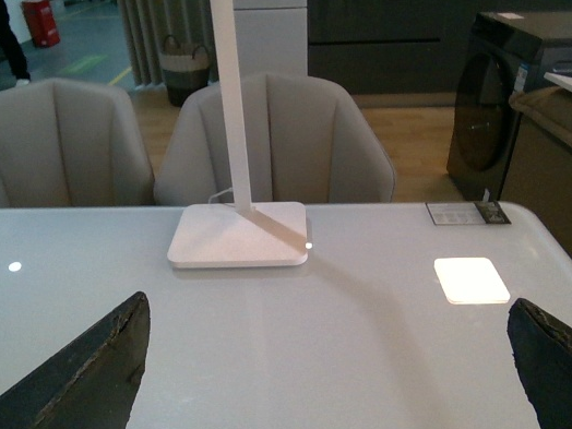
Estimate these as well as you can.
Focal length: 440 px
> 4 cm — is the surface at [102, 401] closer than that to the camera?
No.
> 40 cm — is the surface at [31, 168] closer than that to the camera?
No.
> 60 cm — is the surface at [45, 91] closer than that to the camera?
No.
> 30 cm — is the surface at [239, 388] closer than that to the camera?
No.
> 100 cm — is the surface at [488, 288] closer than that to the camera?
Yes.
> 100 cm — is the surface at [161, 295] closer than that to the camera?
Yes.
